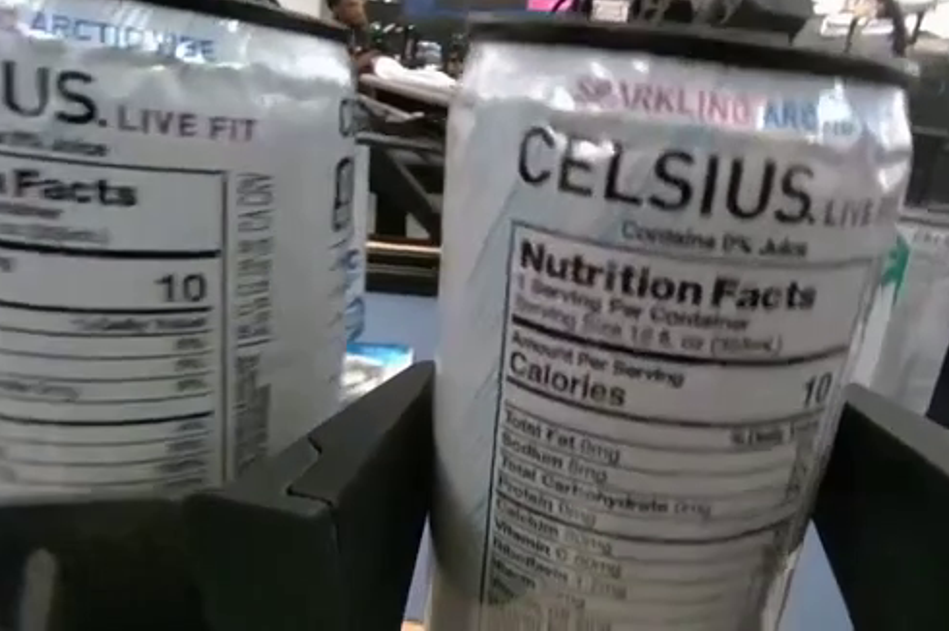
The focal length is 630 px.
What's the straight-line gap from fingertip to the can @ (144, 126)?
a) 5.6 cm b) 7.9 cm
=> b
